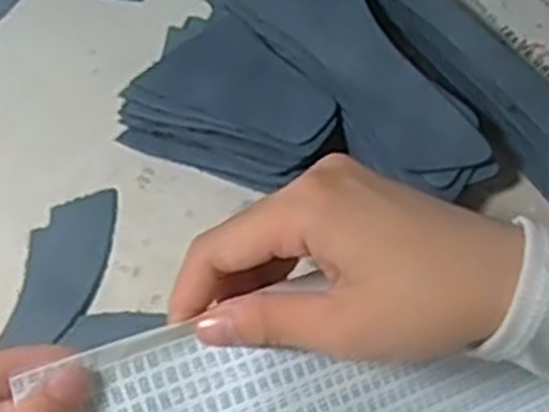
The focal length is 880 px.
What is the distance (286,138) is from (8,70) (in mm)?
168

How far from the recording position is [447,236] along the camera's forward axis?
27.9 centimetres

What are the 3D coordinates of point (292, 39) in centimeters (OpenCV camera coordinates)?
(0.9, -8.1, 42.7)

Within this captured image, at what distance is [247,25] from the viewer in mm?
435

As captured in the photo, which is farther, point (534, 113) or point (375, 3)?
point (375, 3)

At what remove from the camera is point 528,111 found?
15.49 inches

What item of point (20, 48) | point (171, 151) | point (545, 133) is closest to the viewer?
point (545, 133)

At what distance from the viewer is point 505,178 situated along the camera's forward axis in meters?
0.416

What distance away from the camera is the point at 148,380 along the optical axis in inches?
12.10

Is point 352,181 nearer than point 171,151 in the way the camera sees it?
Yes

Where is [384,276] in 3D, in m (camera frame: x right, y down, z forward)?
(0.035, 0.023, 0.281)

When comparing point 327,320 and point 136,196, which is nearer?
point 327,320

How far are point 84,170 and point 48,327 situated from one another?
8.2 cm

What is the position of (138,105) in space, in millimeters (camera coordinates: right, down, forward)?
(-65, -48, 422)

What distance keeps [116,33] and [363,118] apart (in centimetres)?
16.1

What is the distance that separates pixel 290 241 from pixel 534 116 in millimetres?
160

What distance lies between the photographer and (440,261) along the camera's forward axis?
0.905 feet

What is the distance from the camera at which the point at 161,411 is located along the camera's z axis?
306mm

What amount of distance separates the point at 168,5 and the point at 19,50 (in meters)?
0.084

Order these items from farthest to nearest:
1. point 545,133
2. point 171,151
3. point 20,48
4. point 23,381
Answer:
point 20,48 > point 171,151 > point 545,133 > point 23,381

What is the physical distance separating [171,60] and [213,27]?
0.095 ft

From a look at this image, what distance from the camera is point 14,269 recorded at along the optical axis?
408 millimetres

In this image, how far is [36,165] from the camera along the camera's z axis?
17.14 inches
